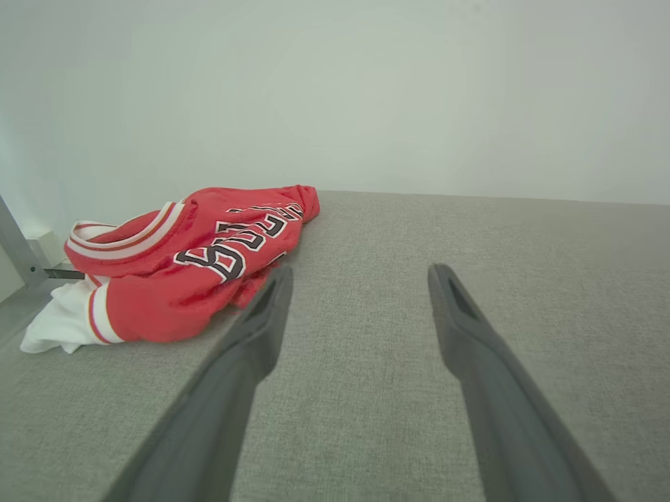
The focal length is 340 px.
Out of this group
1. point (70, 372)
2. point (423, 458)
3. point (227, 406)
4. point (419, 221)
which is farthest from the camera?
point (419, 221)

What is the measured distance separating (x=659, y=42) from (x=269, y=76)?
0.620m

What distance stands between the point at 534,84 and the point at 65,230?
1.029m

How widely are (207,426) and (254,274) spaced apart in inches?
9.03

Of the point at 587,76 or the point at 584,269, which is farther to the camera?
the point at 587,76

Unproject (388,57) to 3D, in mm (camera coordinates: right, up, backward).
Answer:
(87, 315, -551)

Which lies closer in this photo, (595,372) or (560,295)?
(595,372)

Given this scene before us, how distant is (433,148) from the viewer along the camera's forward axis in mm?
600

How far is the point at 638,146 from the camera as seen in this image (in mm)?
536

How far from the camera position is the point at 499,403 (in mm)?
64

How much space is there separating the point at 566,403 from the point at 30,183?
104.5cm

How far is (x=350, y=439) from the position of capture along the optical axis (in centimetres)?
18.8

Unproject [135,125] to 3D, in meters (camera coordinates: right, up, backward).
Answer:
(-0.386, 0.245, -0.676)

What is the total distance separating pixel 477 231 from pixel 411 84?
1.086ft

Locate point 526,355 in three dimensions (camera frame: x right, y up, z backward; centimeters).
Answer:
(13.1, -7.2, -21.8)

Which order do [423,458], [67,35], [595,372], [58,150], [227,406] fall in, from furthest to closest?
[58,150] > [67,35] > [595,372] > [423,458] > [227,406]

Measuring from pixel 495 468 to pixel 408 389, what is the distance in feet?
0.513

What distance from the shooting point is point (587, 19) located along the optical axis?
18.78 inches

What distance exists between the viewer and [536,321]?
240mm

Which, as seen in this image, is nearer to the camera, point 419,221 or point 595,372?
point 595,372

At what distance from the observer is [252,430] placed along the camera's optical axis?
197 mm

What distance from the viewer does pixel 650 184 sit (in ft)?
1.832

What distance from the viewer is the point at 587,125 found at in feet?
1.765
